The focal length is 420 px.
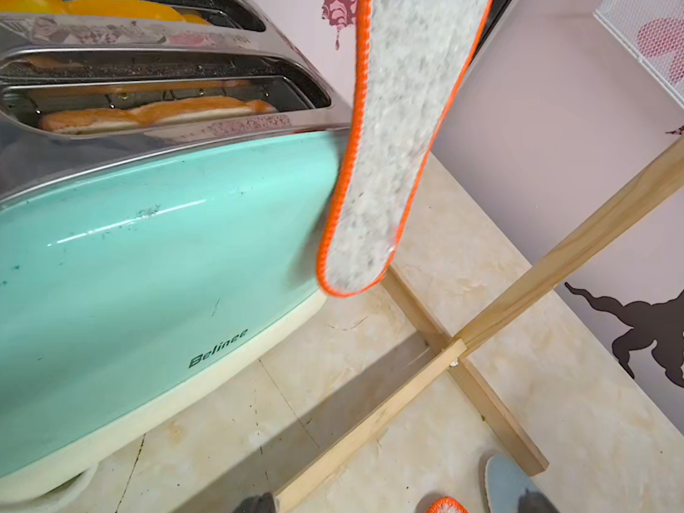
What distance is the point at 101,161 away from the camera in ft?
0.490

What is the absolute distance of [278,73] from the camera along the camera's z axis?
0.245m

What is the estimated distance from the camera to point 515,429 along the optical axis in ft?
1.306

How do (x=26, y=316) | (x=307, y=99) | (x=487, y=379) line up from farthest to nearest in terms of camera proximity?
(x=487, y=379)
(x=307, y=99)
(x=26, y=316)

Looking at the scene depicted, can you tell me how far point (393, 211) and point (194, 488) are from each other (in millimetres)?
209

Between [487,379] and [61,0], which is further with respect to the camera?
[487,379]

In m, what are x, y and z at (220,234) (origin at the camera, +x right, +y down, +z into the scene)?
(-0.049, -0.008, 0.181)

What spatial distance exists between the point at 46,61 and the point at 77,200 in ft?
0.207

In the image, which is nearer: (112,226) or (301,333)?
(112,226)

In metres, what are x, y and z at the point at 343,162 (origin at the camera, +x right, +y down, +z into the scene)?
(0.002, -0.046, 0.225)

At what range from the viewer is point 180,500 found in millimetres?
261

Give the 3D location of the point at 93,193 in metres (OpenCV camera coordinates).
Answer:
(-0.078, -0.018, 0.144)

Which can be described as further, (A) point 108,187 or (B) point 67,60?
(B) point 67,60

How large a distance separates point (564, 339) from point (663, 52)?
0.387 m

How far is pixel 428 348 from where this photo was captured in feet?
1.425

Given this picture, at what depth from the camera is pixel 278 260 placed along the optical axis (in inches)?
9.37

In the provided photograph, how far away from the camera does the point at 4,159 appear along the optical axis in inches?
5.49

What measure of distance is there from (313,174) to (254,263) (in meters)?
0.052

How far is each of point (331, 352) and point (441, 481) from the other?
0.473ft

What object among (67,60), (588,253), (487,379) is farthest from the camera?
(487,379)

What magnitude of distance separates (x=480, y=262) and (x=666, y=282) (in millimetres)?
301

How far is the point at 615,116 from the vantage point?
58.5 cm

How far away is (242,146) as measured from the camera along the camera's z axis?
18.5 centimetres
